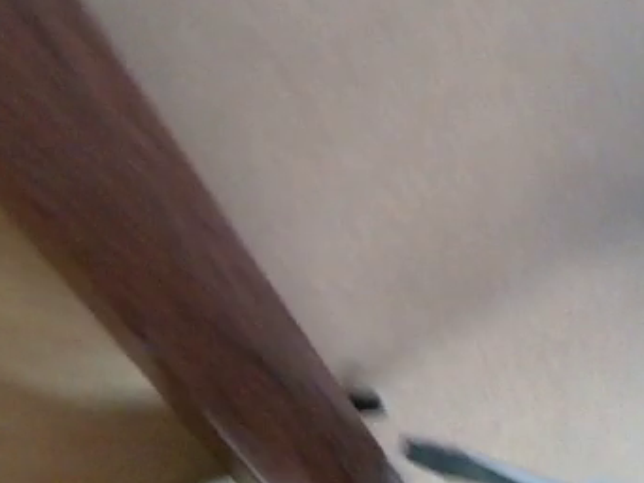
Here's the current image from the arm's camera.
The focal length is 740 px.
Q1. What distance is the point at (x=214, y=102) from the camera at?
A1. 9.2 centimeters

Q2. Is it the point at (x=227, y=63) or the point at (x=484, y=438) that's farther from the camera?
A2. the point at (x=484, y=438)

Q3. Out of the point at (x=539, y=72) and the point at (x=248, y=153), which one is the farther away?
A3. the point at (x=539, y=72)

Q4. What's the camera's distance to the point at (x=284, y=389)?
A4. 10.0 centimeters

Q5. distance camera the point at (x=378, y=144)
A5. 10.9 centimeters

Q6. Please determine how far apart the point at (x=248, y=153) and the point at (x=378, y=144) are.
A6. 2.2 centimeters

